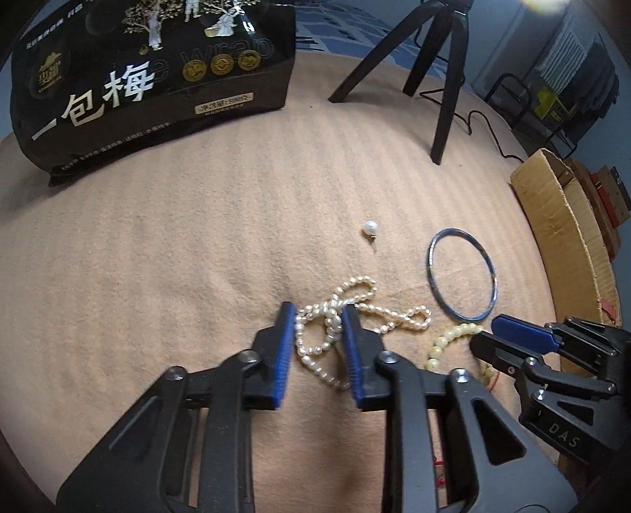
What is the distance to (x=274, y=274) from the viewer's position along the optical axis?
125 millimetres

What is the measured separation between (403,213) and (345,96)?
14.3cm

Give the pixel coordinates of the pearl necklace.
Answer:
(316, 347)

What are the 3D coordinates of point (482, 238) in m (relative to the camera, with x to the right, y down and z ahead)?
(0.139, -0.009, 0.169)

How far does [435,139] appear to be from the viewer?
0.644 ft

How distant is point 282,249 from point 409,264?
0.255ft

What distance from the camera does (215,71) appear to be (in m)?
0.125

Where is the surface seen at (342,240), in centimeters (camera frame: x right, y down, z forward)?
(1.6, -0.5, 14.2)

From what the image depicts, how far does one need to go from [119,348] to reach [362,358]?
12.2cm

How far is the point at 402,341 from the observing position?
12.2 centimetres

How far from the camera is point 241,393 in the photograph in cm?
6.1

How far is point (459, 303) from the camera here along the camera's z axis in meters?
0.138

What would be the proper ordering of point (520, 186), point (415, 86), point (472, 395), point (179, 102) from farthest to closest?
point (415, 86), point (520, 186), point (179, 102), point (472, 395)

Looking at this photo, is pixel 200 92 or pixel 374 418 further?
pixel 200 92

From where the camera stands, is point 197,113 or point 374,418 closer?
point 374,418

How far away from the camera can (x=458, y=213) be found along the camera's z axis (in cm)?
17.5

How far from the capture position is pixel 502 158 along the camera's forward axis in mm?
252
